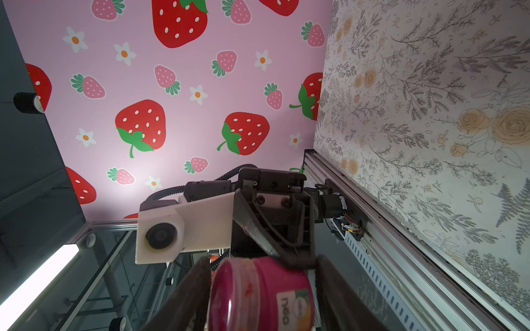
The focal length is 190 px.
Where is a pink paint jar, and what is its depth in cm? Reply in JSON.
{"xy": [260, 295], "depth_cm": 7.7}
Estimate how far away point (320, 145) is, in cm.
68.4
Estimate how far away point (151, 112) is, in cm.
66.8
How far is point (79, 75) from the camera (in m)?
0.599
